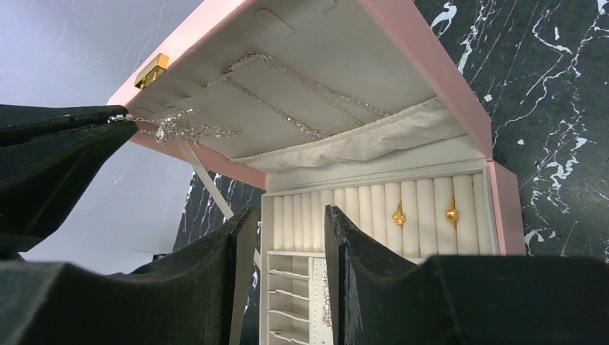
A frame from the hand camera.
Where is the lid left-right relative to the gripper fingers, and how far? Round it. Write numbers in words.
right by two centimetres

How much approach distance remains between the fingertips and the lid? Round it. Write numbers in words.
seven centimetres

